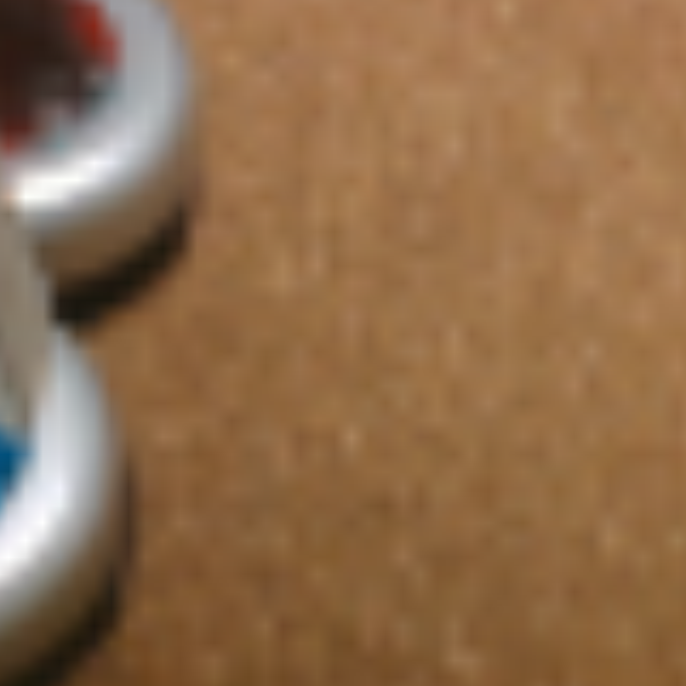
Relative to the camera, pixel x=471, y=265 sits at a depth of 34 cm.
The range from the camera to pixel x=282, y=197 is 35 cm.
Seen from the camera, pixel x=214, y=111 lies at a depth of 36 cm.
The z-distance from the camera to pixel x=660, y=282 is 34 cm.
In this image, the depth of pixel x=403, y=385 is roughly 33 cm.
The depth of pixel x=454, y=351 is 33 cm.
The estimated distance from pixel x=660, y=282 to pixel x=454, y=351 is 4 cm.
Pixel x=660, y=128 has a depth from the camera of 36 cm.
